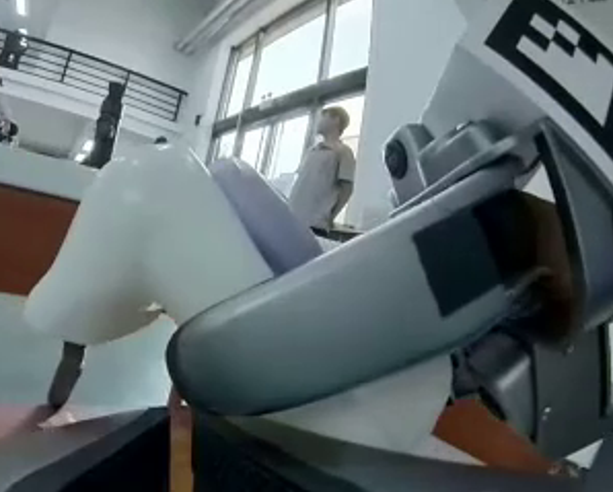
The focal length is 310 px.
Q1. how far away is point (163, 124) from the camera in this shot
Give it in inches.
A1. 223.0

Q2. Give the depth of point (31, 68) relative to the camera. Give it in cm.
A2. 371.0

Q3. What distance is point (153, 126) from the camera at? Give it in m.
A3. 5.517

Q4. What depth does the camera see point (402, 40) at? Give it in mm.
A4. 2869

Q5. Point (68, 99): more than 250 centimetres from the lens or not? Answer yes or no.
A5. yes

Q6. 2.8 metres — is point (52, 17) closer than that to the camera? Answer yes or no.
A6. no

